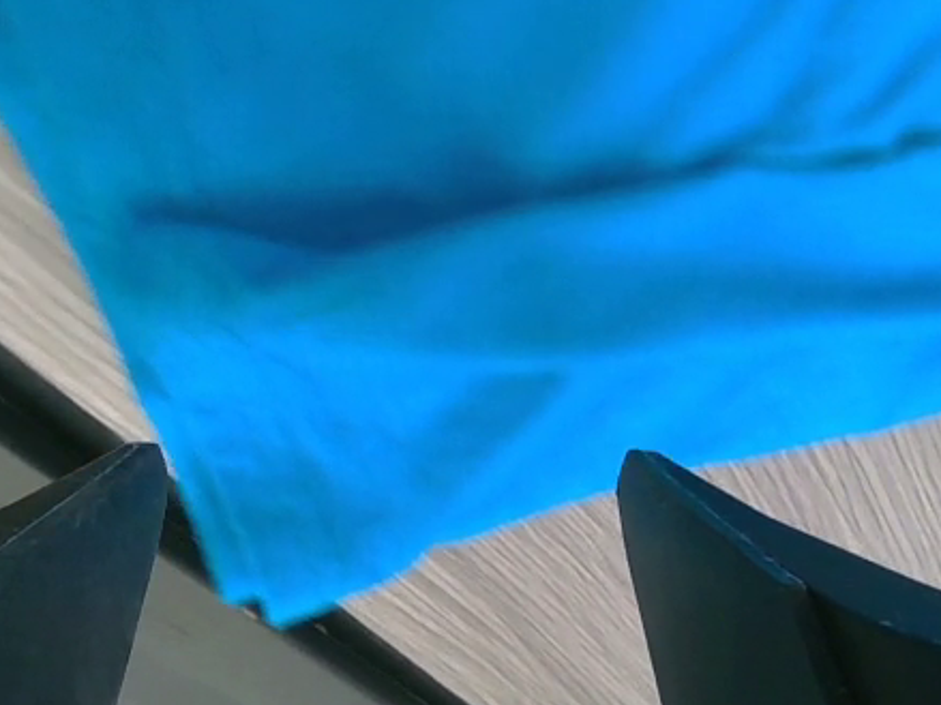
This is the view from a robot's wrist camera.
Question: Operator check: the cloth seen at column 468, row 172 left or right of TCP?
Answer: I'd say right.

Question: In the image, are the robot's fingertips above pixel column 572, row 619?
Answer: Yes.

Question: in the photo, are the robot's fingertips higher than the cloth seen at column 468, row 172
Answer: No.

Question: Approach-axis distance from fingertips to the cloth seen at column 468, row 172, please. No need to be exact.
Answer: Roughly 2 inches.

